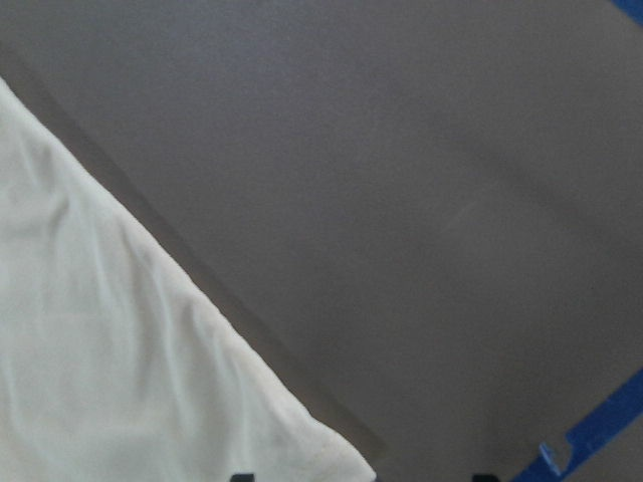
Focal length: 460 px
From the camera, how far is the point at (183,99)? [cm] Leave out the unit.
18.6
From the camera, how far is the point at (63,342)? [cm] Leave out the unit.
18.3
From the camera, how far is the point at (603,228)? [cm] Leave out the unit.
15.5
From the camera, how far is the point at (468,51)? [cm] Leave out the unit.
16.8
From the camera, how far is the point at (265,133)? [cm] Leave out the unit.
17.8
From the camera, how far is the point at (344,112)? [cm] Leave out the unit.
17.4
